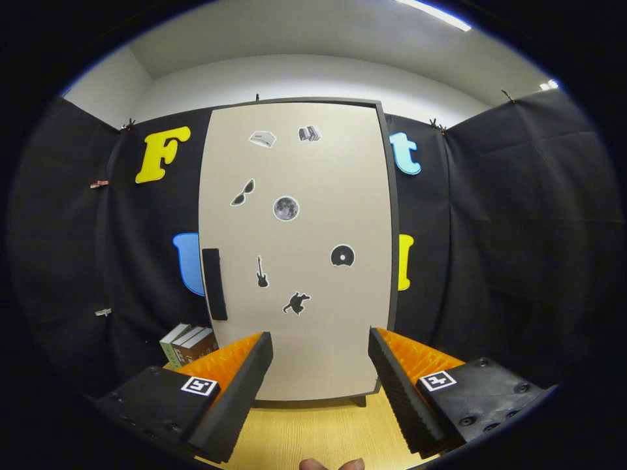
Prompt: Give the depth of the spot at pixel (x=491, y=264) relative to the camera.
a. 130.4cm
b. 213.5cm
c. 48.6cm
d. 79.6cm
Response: d

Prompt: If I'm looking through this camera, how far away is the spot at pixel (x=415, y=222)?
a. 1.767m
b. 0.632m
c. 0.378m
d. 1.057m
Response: d

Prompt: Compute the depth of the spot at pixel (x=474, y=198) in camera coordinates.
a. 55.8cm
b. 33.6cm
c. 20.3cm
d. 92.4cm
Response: d

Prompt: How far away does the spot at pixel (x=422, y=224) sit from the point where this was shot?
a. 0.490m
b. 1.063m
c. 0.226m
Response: b

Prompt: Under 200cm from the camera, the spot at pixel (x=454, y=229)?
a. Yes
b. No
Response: a

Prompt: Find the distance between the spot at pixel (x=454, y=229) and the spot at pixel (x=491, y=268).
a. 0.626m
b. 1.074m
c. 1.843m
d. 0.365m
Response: d

